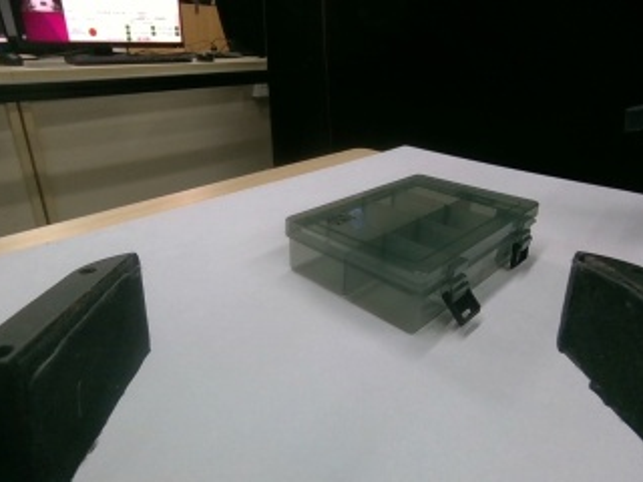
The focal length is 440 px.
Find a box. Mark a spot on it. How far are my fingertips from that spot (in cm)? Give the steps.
Where the fingertips would meet: pixel (344, 270), depth: about 11.4 cm
Box: pixel (402, 244), depth: about 32.8 cm
Ahead = object depth - fingertip depth = 32.8 - 11.4 = 21.4 cm
Right of the fingertips: about 6.2 cm
Down from the fingertips: about -0.6 cm
Distance = sqrt(ahead^2 + right^2 + down^2) = sqrt(21.4^2 + 6.2^2 + (-0.6)^2) = 22.3 cm
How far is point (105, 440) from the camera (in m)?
0.22
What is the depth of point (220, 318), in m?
0.31
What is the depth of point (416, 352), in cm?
28.2
